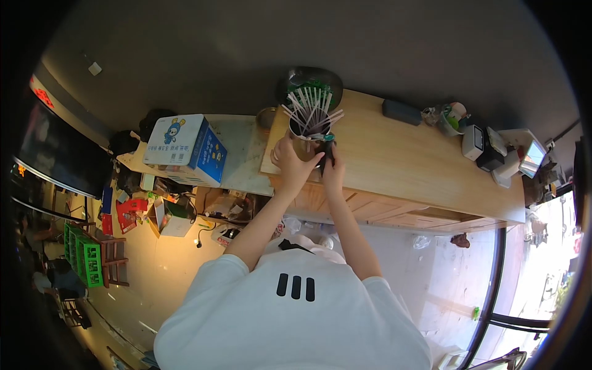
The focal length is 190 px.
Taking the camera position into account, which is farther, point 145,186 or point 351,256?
point 145,186

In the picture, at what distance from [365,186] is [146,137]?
125.5cm

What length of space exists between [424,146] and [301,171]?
1.597ft

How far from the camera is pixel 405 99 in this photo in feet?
1.840

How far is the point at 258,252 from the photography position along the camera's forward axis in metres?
0.406

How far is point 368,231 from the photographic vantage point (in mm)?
1605

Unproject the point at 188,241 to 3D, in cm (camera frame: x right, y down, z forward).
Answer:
(-102.4, 52.1, 146.1)

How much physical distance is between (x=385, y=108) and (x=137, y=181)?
6.746 feet

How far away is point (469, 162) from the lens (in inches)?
23.42

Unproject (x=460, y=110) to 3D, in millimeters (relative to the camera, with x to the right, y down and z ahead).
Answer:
(665, -306, 524)

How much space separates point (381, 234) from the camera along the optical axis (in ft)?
5.128

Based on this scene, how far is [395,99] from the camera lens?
0.576 meters

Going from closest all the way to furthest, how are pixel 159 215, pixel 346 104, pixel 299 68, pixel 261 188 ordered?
1. pixel 299 68
2. pixel 346 104
3. pixel 261 188
4. pixel 159 215

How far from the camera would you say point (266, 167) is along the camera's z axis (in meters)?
0.561

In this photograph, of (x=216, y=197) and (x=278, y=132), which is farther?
(x=216, y=197)

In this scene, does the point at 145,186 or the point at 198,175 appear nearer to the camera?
the point at 198,175

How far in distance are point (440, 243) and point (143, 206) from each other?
3218 millimetres

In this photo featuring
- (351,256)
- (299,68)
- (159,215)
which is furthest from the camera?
(159,215)

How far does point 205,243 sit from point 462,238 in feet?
8.852

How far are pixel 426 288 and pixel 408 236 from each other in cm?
64.1

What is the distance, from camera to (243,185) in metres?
0.833

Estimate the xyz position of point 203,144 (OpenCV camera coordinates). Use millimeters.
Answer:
(-360, -149, 628)

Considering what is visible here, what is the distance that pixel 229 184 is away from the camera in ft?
2.729
